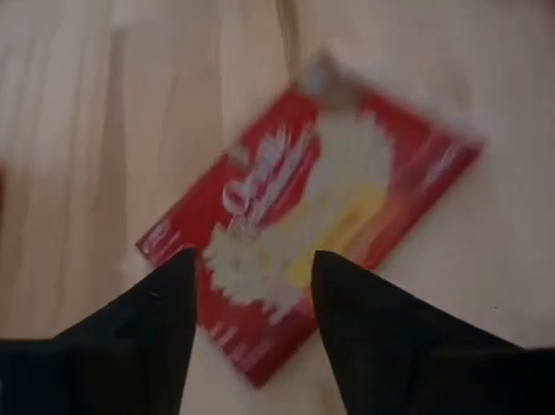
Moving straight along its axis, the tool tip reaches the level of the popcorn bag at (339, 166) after 11.7 centimeters.
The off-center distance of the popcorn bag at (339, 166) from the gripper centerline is 5.3 centimeters to the right.
